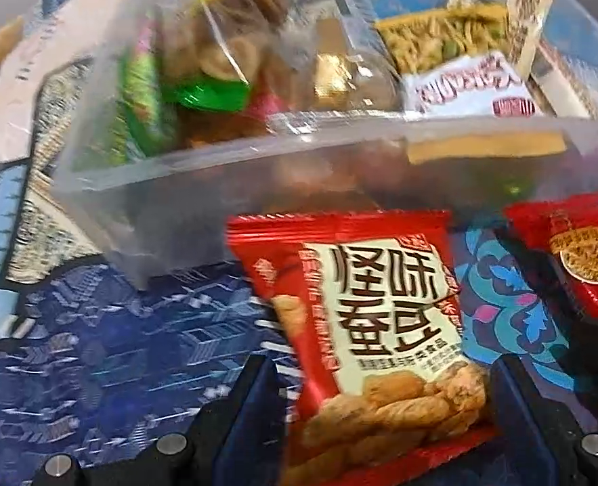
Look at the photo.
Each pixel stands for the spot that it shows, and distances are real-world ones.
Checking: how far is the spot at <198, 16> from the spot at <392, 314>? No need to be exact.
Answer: Somewhere around 5 in.
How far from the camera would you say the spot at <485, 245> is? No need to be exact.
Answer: I'd estimate 7 in.
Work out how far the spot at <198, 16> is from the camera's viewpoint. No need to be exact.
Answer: Close to 5 in.
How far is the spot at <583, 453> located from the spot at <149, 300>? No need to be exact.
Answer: Looks like 7 in.
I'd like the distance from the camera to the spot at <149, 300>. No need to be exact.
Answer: The spot at <149, 300> sits about 7 in away.
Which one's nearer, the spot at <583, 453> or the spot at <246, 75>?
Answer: The spot at <583, 453> is nearer the lens.
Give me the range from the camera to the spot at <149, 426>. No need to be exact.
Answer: Approximately 5 in.
